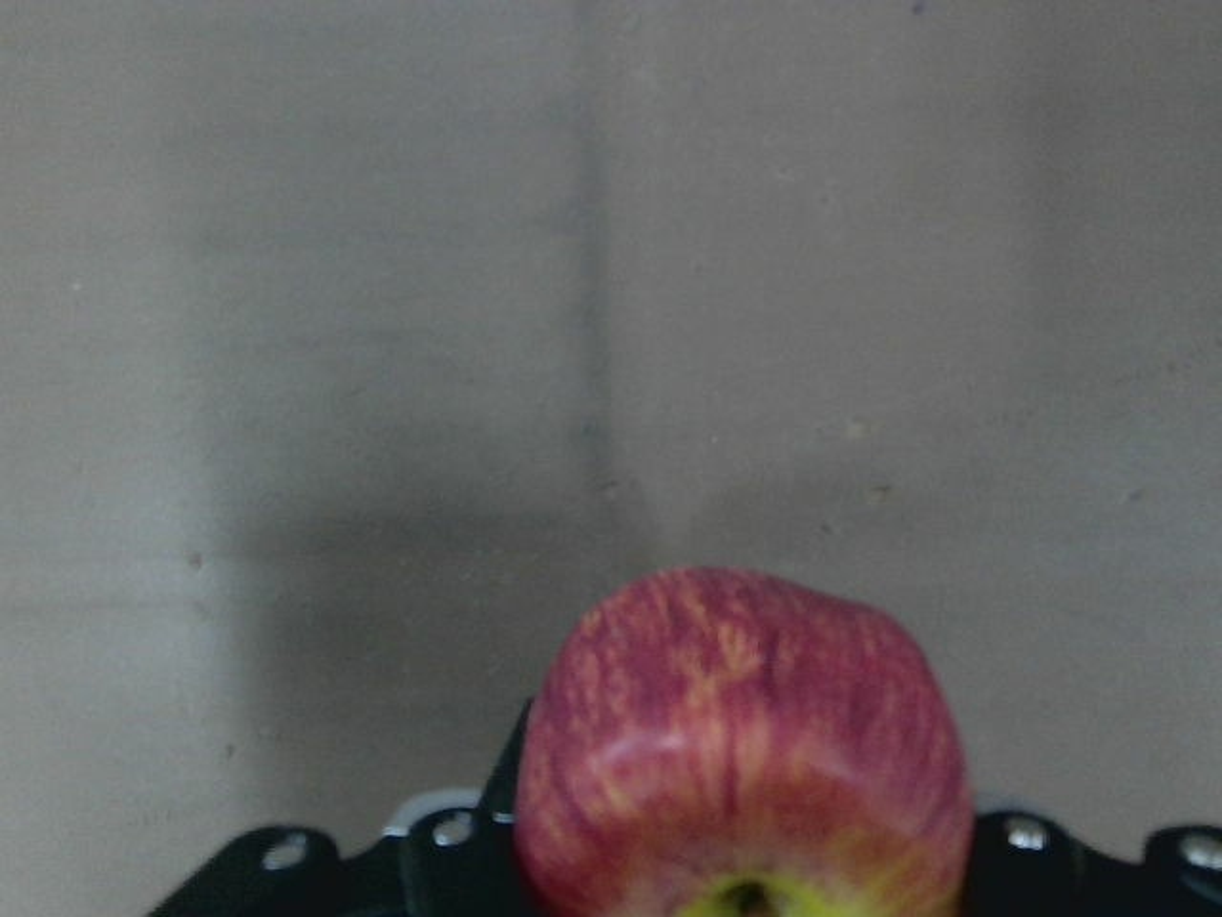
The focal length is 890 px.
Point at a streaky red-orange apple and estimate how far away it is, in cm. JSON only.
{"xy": [739, 753], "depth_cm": 10.7}
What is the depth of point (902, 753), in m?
0.110
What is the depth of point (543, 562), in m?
0.182
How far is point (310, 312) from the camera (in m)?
0.174
